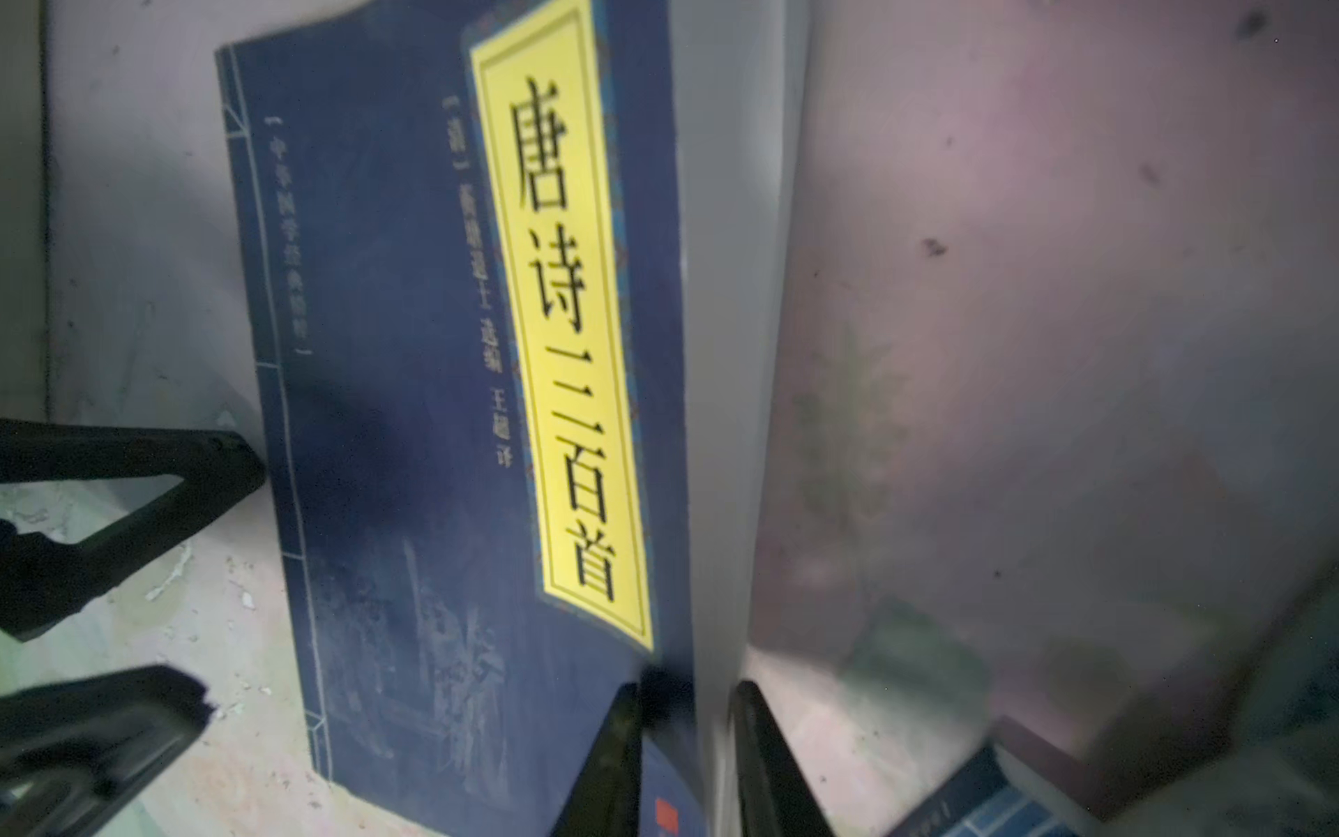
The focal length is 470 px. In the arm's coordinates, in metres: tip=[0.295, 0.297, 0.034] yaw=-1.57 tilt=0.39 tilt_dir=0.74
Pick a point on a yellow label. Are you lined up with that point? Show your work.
Yellow label: at (537, 71)
Spot straight below the gripper: (674, 684)
Gap right in the image ≈ -0.020 m
Gap up in the image ≈ 0.104 m
Image right, in the arm's axes = (cos(yaw), sin(yaw)) = (cos(-1.57), sin(-1.57)) = (0.001, -1.000)
Image up, in the arm's axes = (-sin(yaw), cos(yaw)) = (1.000, 0.001)
Move = gap right × image right + gap up × image up = -0.020 × (0.001, -1.000) + 0.104 × (1.000, 0.001) = (0.104, 0.020) m
Target = tip + move = (0.295, 0.297) + (0.104, 0.020) = (0.399, 0.317) m
Distance to move = √(0.104² + 0.020²) = 0.106 m
Lined up (within 0.02 m)? 0.106 ≥ 0.02, so no
